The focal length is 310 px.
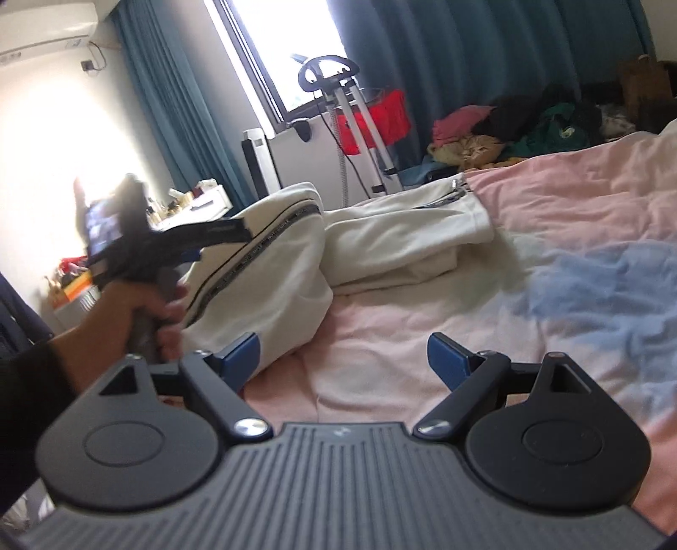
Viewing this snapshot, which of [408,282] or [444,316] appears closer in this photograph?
[444,316]

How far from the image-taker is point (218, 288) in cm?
39.7

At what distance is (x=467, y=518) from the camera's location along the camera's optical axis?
0.110ft

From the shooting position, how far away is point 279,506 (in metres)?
0.037

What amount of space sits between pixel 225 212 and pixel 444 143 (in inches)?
50.28

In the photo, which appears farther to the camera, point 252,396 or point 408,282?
point 408,282

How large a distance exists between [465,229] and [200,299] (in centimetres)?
35.6

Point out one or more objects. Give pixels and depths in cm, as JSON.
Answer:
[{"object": "pink bedding", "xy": [571, 203], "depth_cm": 37.3}]

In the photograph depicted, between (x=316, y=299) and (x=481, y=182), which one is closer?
(x=316, y=299)

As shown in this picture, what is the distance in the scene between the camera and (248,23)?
4.684 feet

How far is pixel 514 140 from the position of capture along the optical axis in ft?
3.297

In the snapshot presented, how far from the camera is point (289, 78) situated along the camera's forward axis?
5.310 feet

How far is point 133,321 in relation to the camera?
0.212 m

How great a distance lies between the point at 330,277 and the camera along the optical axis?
0.423 meters

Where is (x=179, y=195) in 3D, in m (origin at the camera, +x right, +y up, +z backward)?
(-0.990, 0.414, -1.669)

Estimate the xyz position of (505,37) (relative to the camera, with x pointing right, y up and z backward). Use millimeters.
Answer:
(763, 1081, -1065)

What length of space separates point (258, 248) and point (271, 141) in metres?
1.514

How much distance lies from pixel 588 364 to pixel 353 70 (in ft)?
4.223
